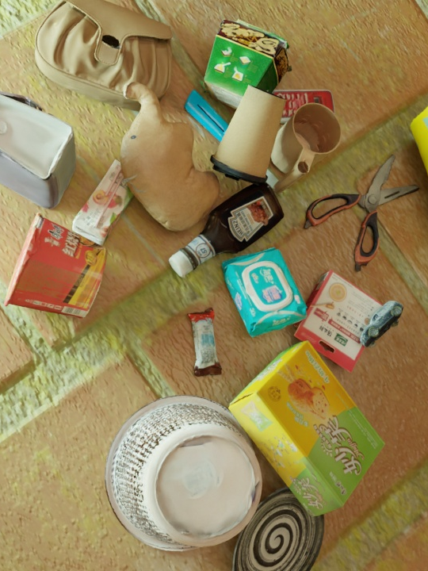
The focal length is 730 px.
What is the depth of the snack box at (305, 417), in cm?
108.2
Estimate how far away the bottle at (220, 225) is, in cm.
112.9
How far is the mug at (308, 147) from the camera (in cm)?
115.0
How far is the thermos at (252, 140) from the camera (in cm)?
109.2
